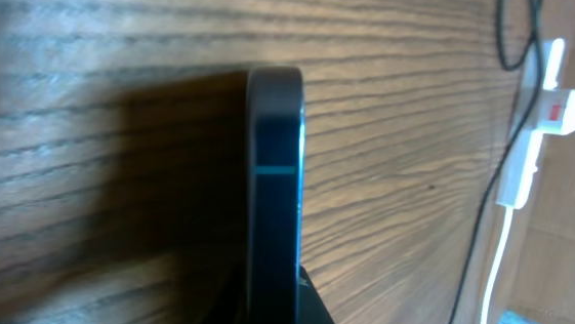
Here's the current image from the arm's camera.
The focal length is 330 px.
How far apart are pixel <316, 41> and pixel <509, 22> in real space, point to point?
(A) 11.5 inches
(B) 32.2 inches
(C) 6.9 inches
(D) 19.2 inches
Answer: A
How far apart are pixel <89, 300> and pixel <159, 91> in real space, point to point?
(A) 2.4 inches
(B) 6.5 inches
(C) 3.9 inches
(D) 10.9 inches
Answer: A
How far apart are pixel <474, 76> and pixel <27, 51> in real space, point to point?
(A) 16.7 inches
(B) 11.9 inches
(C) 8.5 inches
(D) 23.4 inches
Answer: B
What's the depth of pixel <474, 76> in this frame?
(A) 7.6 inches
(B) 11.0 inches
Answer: B
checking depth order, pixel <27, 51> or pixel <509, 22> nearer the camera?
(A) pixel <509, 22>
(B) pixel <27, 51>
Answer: B
